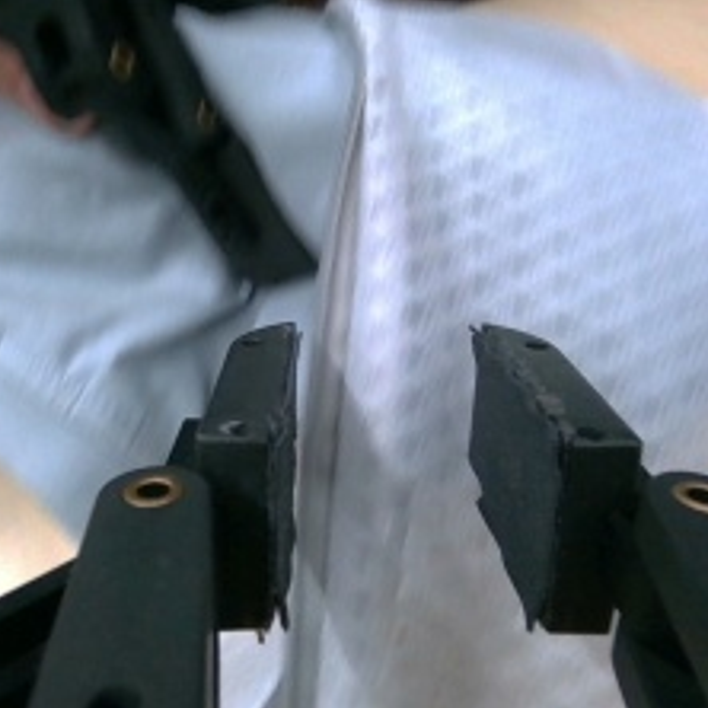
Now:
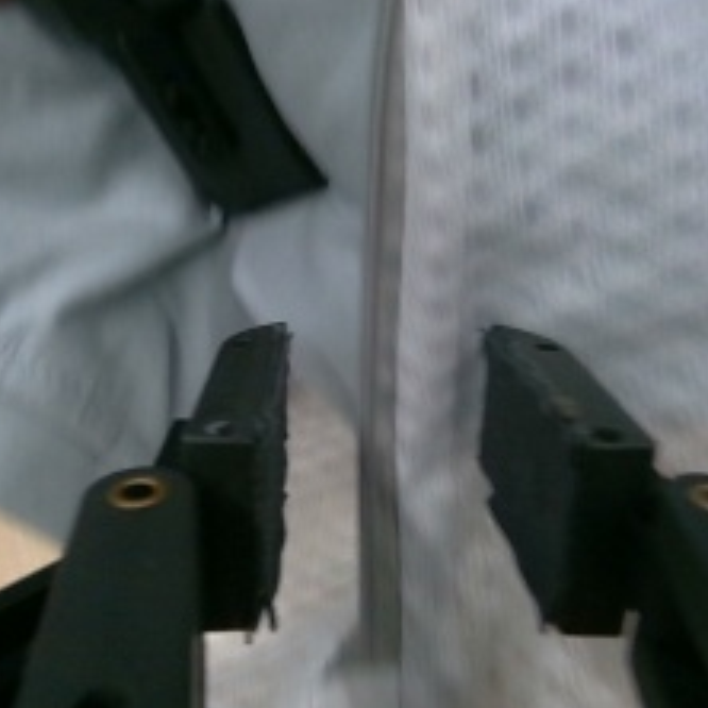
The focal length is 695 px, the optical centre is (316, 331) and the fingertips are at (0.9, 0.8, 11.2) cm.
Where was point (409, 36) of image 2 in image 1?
[364, 155]
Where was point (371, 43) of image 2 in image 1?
[338, 164]
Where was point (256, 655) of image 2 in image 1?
[268, 655]
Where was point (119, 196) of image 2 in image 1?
[169, 274]
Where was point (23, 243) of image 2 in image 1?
[94, 307]
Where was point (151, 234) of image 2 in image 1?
[192, 303]
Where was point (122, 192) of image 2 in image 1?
[171, 272]
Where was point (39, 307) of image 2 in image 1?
[102, 354]
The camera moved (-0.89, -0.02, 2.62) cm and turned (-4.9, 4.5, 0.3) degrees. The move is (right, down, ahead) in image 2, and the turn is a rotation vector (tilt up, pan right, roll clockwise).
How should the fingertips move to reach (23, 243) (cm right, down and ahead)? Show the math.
In image 1: (94, 307)
Lens distortion: small
Without the rotation = (94, 307) rotated by (4.9, -4.5, -0.3) degrees = (30, 247)
Shift in x = 30 - 23 = 7 px, too small to triangulate
Estimated depth ≈ 12.6 cm
Right of the camera = (x - centre x) * depth / focal length = (23 - 316) * 12.6 / 695 = -5.3 cm
Down from the camera = (y - centre y) * depth / focal length = (243 - 331) * 12.6 / 695 = -1.6 cm
From the fingertips = (right, down, depth) - fingertips = (-5.3, -1.6, 12.6) - (0.9, 0.8, 11.2) = (-6.2, -2.4, 1.4) cm
Would the fingertips close on that exact spot? no
